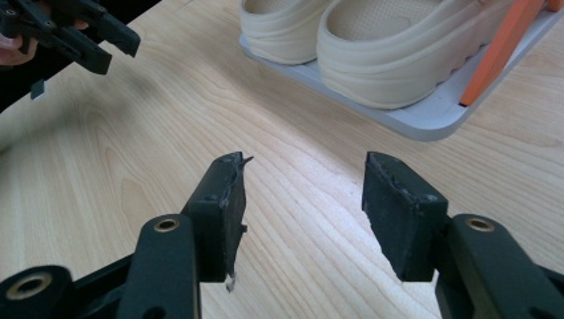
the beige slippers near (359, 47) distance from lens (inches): 6.7
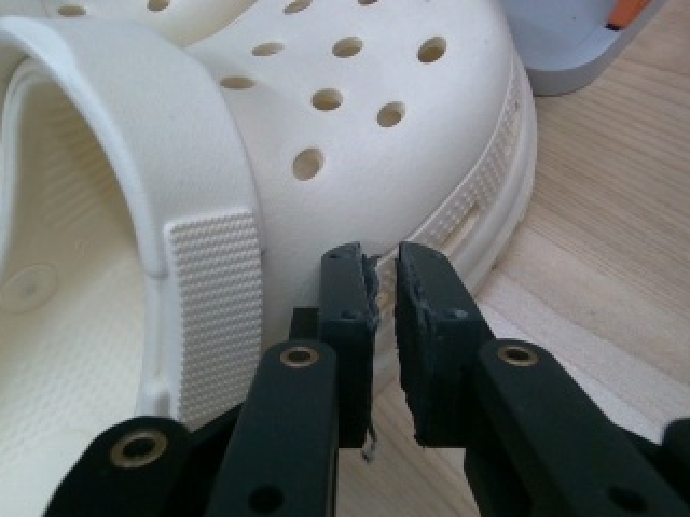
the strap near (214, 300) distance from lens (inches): 3.1
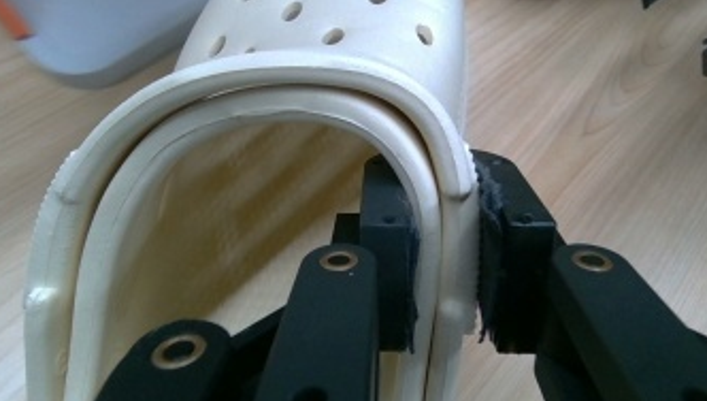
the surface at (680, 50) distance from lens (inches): 11.2
